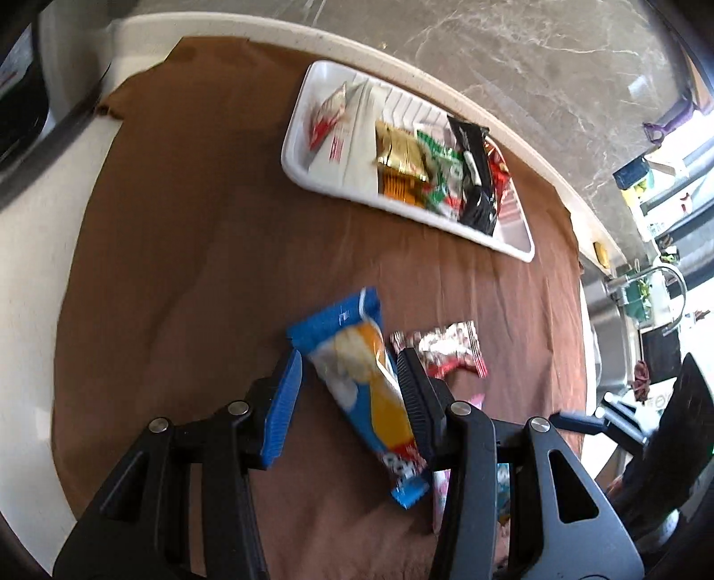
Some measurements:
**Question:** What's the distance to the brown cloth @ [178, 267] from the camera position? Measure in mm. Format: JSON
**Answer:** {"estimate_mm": 140}

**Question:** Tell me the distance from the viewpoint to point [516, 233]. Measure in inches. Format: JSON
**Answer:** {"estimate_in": 10.9}

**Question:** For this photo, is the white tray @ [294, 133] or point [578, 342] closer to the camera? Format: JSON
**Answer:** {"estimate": "white tray @ [294, 133]"}

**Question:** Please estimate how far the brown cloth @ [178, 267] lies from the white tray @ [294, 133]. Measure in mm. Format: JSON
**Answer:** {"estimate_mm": 120}

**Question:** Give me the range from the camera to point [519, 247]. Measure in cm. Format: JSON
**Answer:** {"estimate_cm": 27.1}

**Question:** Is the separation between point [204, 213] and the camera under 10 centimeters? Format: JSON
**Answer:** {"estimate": false}

